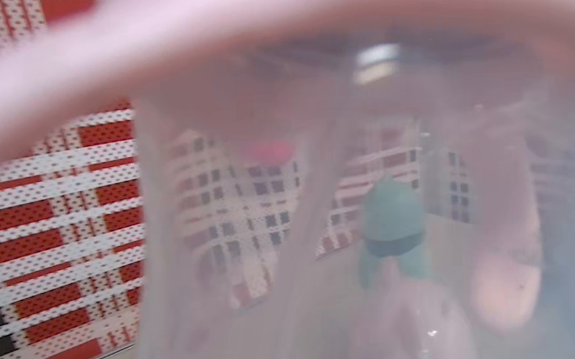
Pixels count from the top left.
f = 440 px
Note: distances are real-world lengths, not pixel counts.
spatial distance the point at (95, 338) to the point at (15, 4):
15 in
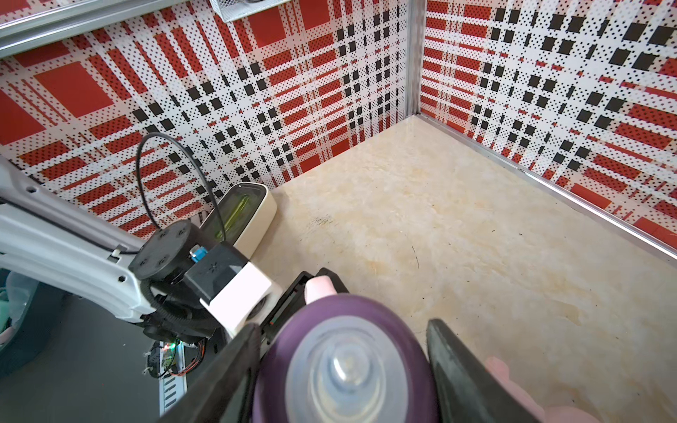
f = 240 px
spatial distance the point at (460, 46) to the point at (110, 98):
31 in
